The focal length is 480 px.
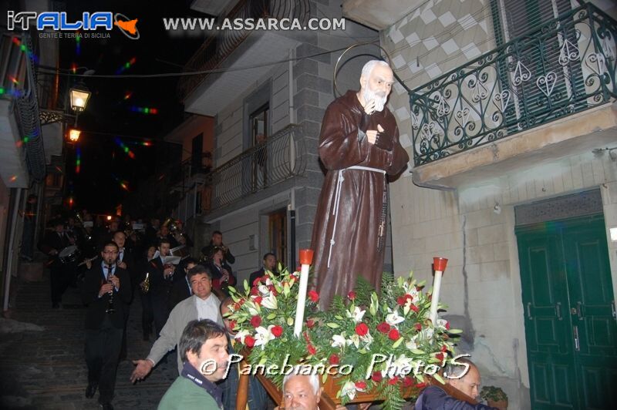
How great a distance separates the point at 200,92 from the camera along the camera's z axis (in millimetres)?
13945

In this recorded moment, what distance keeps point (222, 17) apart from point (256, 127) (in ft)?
12.9

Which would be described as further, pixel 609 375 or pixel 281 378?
pixel 609 375

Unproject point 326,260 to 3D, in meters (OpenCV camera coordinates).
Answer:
(0.12, 0.36, 3.10)

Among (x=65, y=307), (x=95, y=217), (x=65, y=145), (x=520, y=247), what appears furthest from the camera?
(x=95, y=217)

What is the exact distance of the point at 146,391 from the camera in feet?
22.0

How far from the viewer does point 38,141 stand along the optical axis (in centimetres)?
955

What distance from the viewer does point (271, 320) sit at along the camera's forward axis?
273 cm

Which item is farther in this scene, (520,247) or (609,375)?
(520,247)

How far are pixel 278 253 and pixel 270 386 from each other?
28.8ft

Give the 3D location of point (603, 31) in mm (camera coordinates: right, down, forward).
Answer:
(3557, -2097, 5762)

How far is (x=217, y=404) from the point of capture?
2.53 m

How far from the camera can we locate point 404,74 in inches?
351

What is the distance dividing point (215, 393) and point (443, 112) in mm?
6227

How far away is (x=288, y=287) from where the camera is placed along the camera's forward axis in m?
2.95

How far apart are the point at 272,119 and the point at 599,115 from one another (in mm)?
7958

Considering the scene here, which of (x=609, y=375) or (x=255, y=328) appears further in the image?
(x=609, y=375)

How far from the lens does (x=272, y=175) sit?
36.7 ft

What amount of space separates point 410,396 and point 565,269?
4.86 metres

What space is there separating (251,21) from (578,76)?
777 centimetres

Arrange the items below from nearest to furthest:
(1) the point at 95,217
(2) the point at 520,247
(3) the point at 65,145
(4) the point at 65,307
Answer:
(2) the point at 520,247, (4) the point at 65,307, (3) the point at 65,145, (1) the point at 95,217

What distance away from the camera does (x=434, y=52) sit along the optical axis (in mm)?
8375

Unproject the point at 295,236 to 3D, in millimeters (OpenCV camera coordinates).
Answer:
(-274, 674, 10305)
